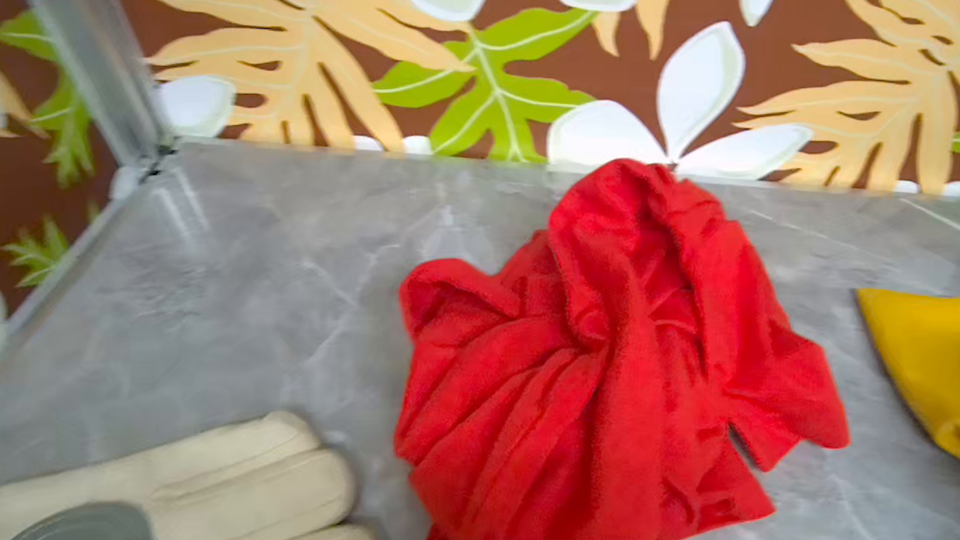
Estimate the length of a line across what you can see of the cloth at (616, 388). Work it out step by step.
Real size: about 21.8 cm
Edge pixels: (427, 514), (772, 285)
Size in pixels = sqrt((772 - 427)^2 + (514 - 285)^2) = 414 px
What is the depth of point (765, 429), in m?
0.289
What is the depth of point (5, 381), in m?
0.293
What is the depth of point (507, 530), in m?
0.215
